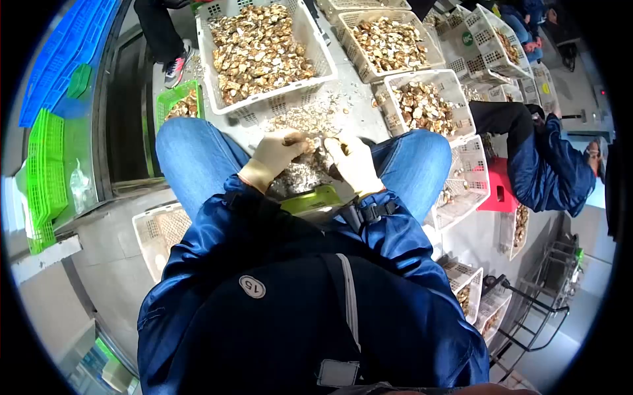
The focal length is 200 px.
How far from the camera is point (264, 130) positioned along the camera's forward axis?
0.776 m

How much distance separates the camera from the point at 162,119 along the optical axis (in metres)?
0.640

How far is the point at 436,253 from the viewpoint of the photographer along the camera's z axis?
0.939m

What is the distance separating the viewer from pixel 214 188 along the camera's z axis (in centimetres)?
35.7

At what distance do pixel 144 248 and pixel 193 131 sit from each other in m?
0.678

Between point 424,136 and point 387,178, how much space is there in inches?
4.94

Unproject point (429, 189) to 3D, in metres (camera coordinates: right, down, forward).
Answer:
(0.245, -0.002, 0.370)

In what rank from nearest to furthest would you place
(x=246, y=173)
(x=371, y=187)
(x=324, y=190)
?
(x=246, y=173) → (x=371, y=187) → (x=324, y=190)

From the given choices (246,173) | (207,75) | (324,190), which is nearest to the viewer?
(246,173)

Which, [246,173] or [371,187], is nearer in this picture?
[246,173]

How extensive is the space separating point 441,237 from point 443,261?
0.484 feet

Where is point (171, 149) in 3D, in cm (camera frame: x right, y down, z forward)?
(-26.4, -7.8, 31.2)

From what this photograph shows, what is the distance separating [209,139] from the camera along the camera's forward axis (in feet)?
1.198

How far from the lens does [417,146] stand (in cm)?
38.2

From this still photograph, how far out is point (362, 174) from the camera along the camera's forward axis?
0.376m

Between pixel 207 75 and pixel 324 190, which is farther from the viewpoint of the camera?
pixel 324 190

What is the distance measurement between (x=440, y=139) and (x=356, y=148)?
7.49 inches

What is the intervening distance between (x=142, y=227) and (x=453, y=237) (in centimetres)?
159.6

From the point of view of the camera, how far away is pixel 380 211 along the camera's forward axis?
357mm

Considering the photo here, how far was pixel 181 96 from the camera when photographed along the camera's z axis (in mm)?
686

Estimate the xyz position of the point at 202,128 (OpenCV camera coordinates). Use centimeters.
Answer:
(-22.3, -12.8, 35.9)

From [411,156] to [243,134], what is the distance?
61.7 cm
